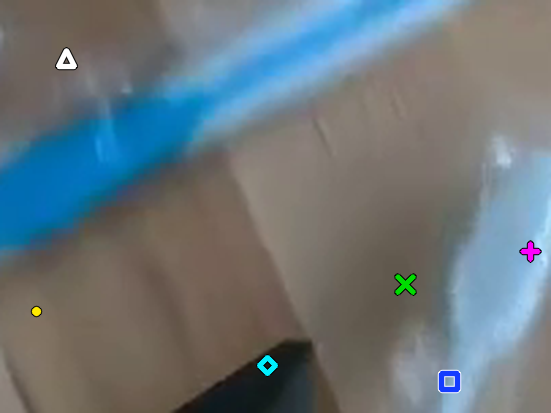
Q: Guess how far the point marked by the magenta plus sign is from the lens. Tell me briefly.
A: Around 13.8 centimetres.
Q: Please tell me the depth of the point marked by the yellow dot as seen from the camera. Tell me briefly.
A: I'd say 14.1 centimetres.
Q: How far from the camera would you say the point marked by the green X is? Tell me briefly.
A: Looks like 13.9 centimetres.
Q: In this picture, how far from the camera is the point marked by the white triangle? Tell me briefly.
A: It's roughly 14.7 centimetres from the lens.
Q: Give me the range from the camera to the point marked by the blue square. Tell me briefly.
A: I'd say 13.6 centimetres.
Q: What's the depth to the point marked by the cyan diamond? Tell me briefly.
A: Its depth is about 9.7 centimetres.
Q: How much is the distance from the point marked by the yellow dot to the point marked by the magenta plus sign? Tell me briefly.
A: Best guess: 7.7 centimetres.
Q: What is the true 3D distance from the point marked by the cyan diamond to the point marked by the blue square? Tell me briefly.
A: Straight line: 4.9 centimetres.
